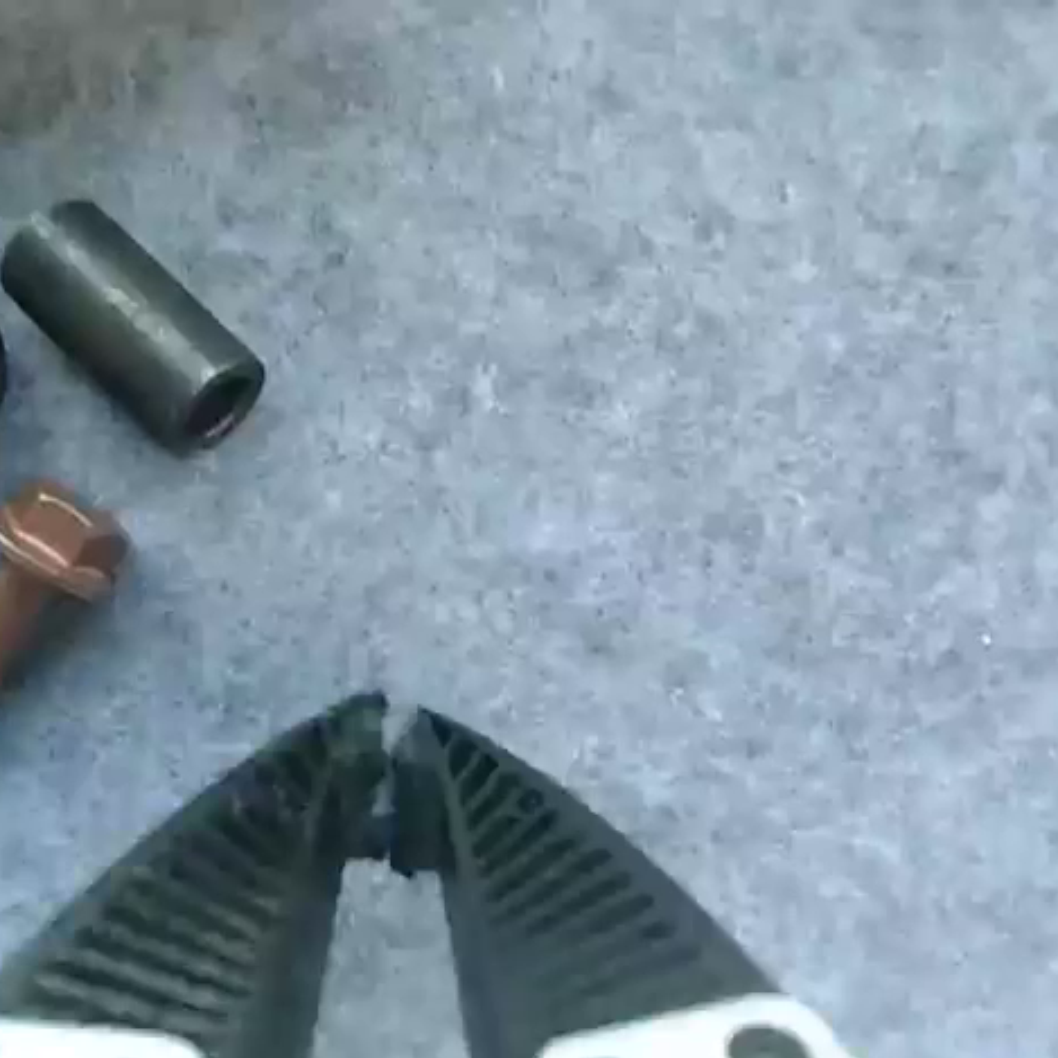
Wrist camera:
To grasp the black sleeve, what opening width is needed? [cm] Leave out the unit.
1.7

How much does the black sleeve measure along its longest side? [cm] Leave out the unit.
3.8

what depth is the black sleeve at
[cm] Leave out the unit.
13.4

